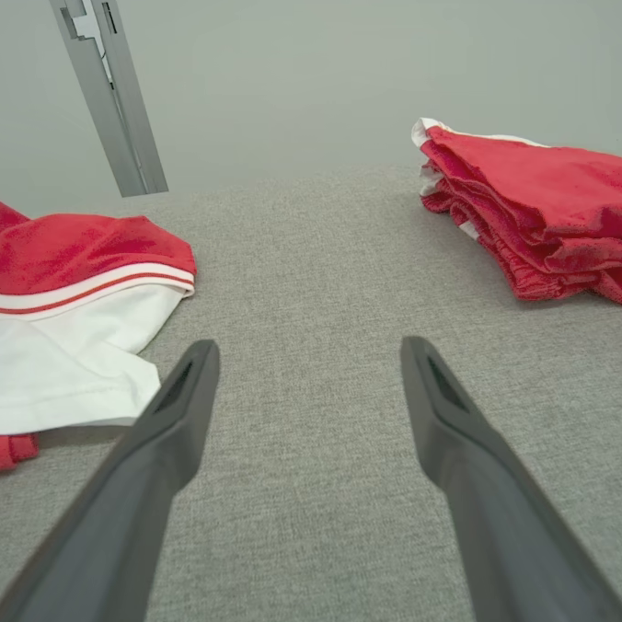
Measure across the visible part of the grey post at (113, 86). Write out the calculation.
True span ≈ 7.7 cm
Endpoints: (84, 95), (136, 80)
Apparent span = sqrt((136 - 84)^2 + (95 - 80)^2) = 54 px
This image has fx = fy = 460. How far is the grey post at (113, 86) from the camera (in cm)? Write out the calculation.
Distance from the camera = focal length * true span / apparent span = 460 * 7.7 / 54 = 65.6 cm
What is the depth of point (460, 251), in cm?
27.8
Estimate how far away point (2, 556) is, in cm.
16.2
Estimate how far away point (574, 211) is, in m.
0.208
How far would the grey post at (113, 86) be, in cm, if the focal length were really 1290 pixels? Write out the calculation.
Distance from the camera = focal length * true span / apparent span = 1290 * 7.7 / 54 = 183.9 cm
